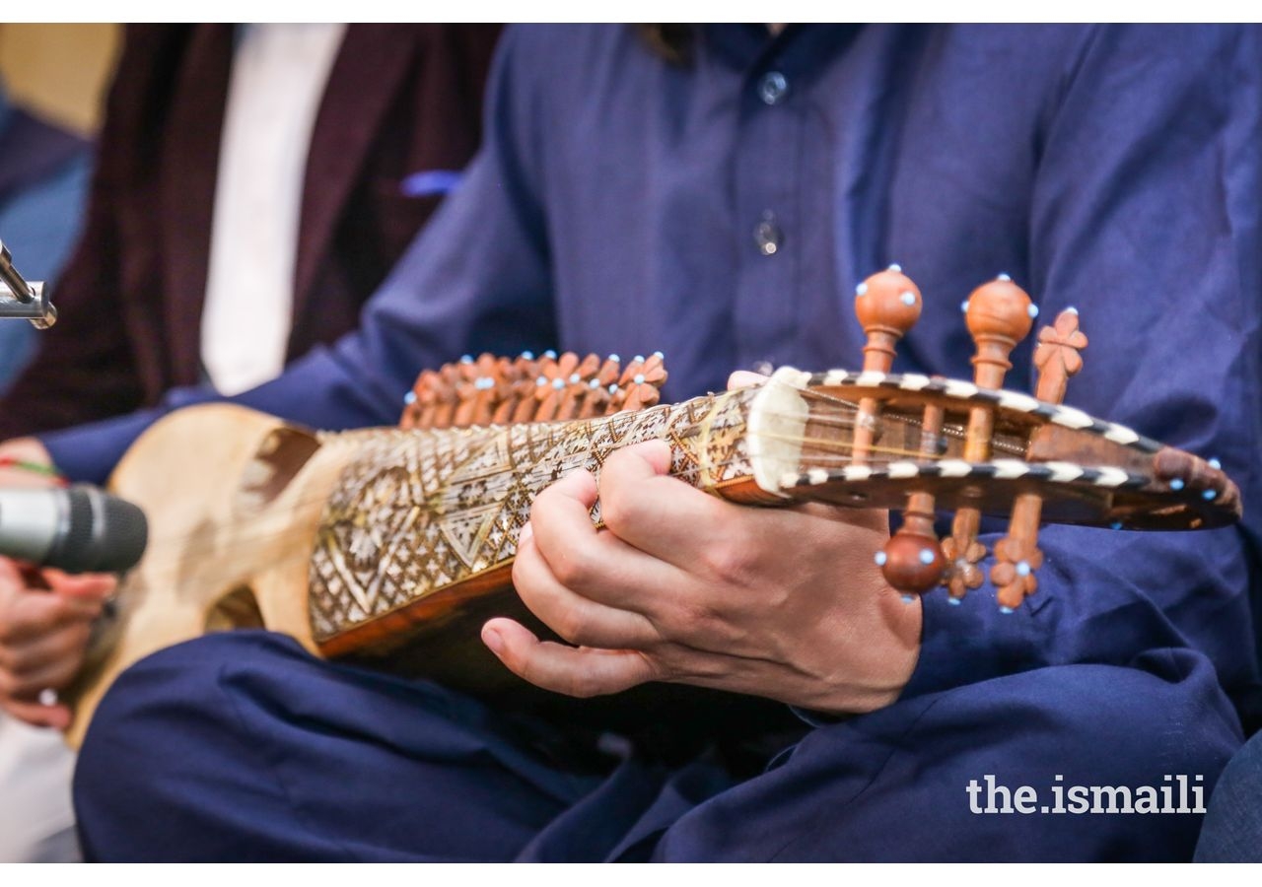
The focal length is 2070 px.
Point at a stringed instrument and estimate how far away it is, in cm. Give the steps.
Pixel: (552, 417)
Edges: (127, 576), (1215, 469)
Span in the image = sqrt((1215 - 127)^2 + (576 - 469)^2) = 1093 px
Real span: about 51.2 cm
Depth = focal length * real span / span in the image = 2070 * 51.2 / 1093 = 97.0 cm
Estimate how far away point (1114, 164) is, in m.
1.046
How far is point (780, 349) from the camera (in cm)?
114.5
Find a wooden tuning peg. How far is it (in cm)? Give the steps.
Pixel: (991, 365)
Edges: (955, 599), (1004, 274)
Span in the image = sqrt((1004 - 955)^2 + (599 - 274)^2) = 329 px
Real span: about 12.9 cm
Depth = focal length * real span / span in the image = 2070 * 12.9 / 329 = 81.2 cm
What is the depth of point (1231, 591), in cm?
99.1
